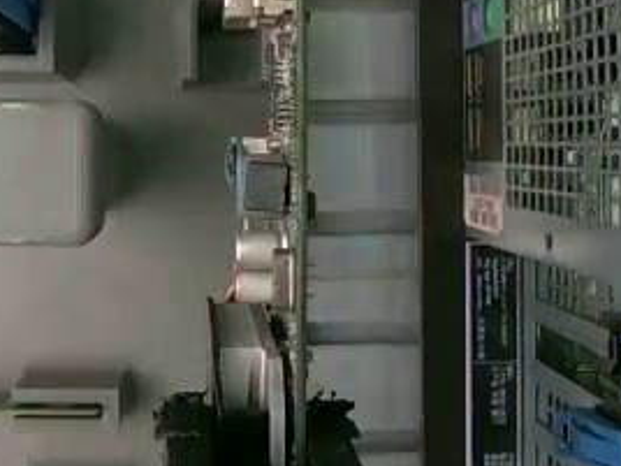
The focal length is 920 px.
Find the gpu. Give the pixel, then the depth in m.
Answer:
[253,376], 0.146 m

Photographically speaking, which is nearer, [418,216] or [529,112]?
[529,112]

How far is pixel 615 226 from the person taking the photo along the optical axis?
8.21 inches

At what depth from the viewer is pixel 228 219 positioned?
32.0cm

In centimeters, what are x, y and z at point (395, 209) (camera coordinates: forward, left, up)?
(33.2, -2.9, 0.9)

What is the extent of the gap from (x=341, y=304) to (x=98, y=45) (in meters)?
0.13

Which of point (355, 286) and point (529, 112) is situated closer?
point (529, 112)

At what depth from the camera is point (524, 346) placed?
0.32 m

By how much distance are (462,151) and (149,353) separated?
12.9 centimetres

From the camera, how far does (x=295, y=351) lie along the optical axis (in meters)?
0.14

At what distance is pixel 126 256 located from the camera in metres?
0.32

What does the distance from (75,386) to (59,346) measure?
21mm

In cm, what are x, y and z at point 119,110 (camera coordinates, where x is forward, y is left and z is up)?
(31.2, 6.7, 4.3)

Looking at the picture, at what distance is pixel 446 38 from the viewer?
31.2cm

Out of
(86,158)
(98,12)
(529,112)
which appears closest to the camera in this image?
(86,158)

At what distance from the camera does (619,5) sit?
0.20 meters

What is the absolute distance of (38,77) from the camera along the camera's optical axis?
285mm

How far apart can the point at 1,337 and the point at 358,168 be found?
14.0cm
